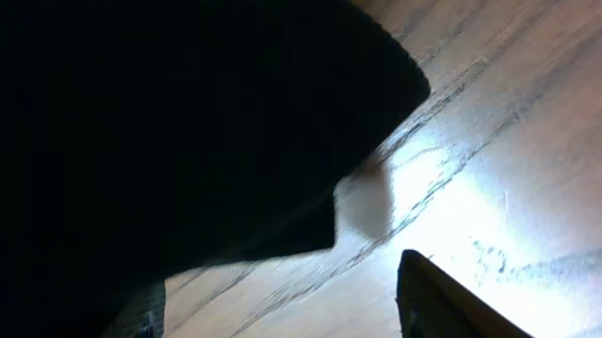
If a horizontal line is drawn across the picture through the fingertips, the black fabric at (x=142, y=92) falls above it.
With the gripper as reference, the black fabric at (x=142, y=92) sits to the left.
